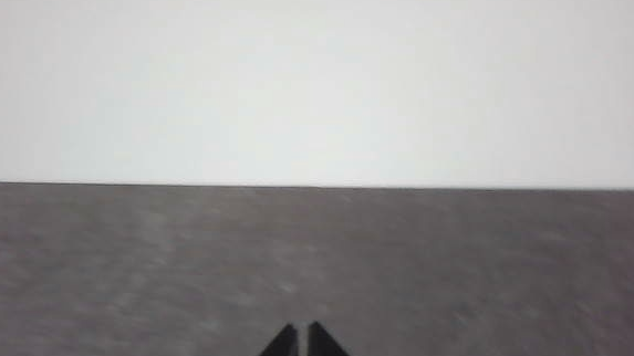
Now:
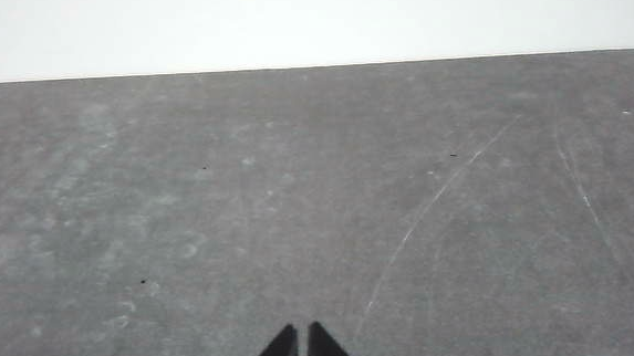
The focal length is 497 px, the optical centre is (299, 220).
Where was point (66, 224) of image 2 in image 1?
[123, 341]
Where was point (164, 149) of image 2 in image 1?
[214, 266]
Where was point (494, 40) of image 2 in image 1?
[526, 175]
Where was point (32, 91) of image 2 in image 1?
[100, 192]
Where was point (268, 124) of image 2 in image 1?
[309, 246]
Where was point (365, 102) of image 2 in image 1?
[401, 230]
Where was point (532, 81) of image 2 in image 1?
[562, 220]
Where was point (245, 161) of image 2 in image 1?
[286, 286]
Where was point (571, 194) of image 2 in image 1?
[594, 354]
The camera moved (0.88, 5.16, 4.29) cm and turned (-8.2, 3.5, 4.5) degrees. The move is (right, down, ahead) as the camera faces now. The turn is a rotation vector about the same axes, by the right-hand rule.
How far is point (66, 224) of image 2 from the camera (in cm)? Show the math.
In image 1: (123, 341)
Lens distortion: small
Corrected for the turn = (123, 341) rotated by (8.2, -3.5, -4.5) degrees = (101, 284)
Shift in y = 284 - 224 = 60 px
Pixels from centre = 284 - 220 = 64 px
Depth = (focal length * move down - pixels from centre * move ahead) / shift = (497 * 5.16 - 64 * 4.29) / 60 = (2564.52 - 274.56) / 60 = 2289.96 / 60 = 38.2 cm
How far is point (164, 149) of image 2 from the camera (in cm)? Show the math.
In image 1: (214, 266)
Lens distortion: small
Corrected for the turn = (214, 266) rotated by (8.2, -3.5, -4.5) degrees = (184, 203)
Shift in y = 203 - 149 = 54 px
Pixels from centre = 203 - 220 = -17 px
Depth = (focal length * move down - pixels from centre * move ahead) / shift = (497 * 5.16 - (-17) * 4.29) / 54 = (2564.52 - (-72.93)) / 54 = 2637.45 / 54 = 48.8 cm
